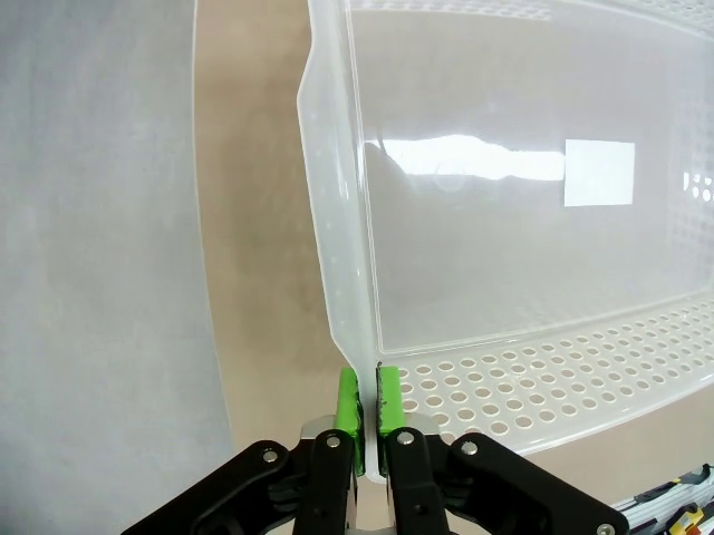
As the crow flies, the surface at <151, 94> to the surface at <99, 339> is 0.774 meters.
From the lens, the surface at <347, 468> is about 0.093 meters away.
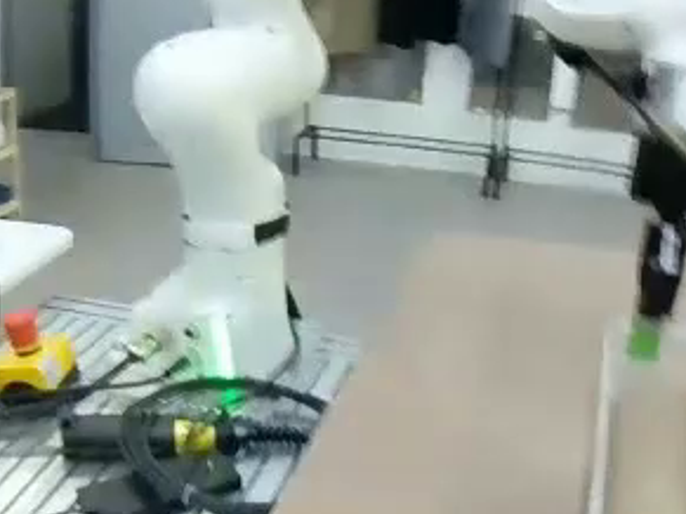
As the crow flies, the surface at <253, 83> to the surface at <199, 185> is 0.118 meters.
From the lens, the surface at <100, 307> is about 1.134 meters away.
